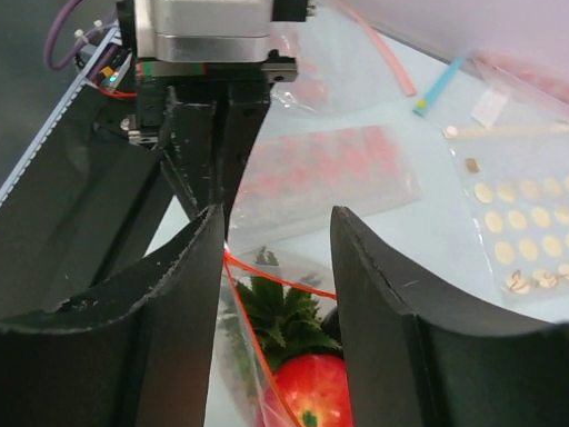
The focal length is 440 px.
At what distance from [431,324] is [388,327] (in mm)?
17

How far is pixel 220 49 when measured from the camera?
164 millimetres

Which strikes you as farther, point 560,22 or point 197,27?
point 560,22

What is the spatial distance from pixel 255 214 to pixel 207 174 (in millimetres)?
230

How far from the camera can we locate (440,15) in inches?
24.94

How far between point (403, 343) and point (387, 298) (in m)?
0.012

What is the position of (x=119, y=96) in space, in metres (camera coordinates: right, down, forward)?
(-0.169, -0.119, 0.440)

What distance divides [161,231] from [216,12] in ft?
1.038

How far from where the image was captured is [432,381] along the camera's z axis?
0.062 meters

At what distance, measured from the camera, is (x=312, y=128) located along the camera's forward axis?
20.91 inches

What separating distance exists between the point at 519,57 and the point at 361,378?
27.12 inches

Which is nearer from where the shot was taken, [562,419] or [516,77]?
[562,419]

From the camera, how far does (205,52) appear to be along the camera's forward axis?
0.540 ft

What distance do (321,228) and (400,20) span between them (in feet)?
1.266

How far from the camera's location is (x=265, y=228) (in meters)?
0.450

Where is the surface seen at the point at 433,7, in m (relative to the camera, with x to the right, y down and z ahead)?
(0.214, -0.295, 0.628)

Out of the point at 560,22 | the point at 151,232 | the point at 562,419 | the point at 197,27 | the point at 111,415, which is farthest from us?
the point at 560,22

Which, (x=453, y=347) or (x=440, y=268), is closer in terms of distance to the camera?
(x=453, y=347)

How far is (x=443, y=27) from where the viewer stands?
0.646 metres

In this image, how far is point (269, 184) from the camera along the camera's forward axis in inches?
18.70

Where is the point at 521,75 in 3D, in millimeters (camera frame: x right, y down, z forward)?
(362, -210, 667)

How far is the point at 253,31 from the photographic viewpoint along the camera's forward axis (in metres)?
0.161

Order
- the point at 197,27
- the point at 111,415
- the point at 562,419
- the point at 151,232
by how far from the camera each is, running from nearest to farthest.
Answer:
the point at 562,419 < the point at 111,415 < the point at 197,27 < the point at 151,232
